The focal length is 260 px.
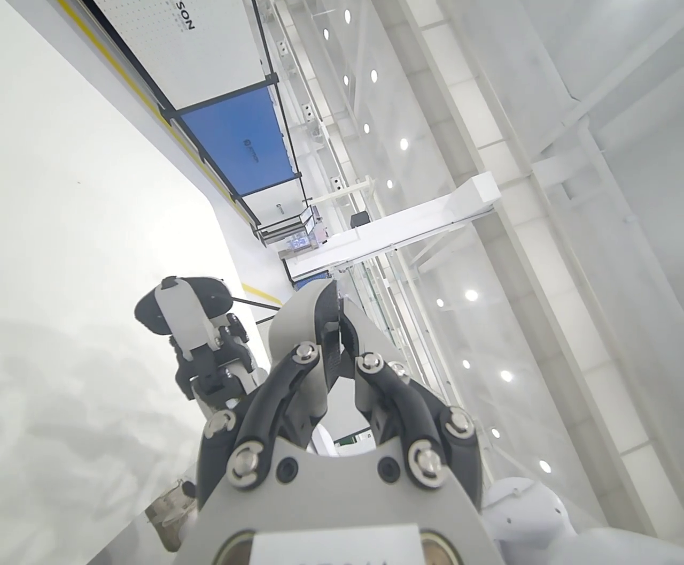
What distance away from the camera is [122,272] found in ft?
0.989

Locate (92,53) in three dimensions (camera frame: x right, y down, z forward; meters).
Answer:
(-1.376, -1.369, 1.277)

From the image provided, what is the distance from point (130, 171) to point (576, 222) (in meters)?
3.186

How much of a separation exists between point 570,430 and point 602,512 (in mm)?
927

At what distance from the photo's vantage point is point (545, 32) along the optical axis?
74.62 inches

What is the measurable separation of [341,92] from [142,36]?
4.690m

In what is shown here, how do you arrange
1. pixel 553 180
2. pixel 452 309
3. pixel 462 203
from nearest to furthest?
pixel 553 180 < pixel 462 203 < pixel 452 309

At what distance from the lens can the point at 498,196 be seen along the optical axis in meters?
2.478

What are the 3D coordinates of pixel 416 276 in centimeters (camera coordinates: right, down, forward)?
(169.8, -48.9, 526.0)

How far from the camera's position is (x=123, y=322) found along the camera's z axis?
10.82 inches

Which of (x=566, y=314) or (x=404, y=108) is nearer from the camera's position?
(x=566, y=314)

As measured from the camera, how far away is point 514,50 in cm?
219.1

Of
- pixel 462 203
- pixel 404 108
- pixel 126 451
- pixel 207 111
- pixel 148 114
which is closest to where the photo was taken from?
pixel 126 451

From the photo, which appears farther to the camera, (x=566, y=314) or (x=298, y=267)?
(x=298, y=267)

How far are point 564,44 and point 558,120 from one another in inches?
21.16

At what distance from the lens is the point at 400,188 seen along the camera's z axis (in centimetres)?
437.9

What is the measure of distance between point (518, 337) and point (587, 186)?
182.0 centimetres

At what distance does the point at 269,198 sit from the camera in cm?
350.4

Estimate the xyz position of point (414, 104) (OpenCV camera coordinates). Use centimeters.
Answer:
(107.1, -276.7, 339.6)

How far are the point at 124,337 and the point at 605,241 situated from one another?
121.76 inches

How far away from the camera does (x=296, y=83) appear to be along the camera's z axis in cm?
505.7

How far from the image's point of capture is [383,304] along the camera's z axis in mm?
5562

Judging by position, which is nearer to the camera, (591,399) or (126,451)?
(126,451)
